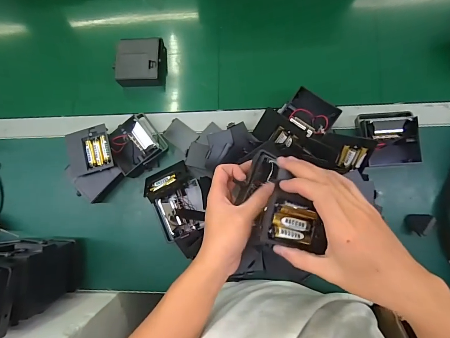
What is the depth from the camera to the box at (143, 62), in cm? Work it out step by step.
Edges: (115, 62), (167, 62)
Actual size parallel to the image plane ~ 10.3 cm
Size in pixels = 167 - 115 = 52 px
Focal length ~ 300 px
Depth = focal length * actual size / size in pixels = 300 * 10.3 / 52 = 59.4 cm
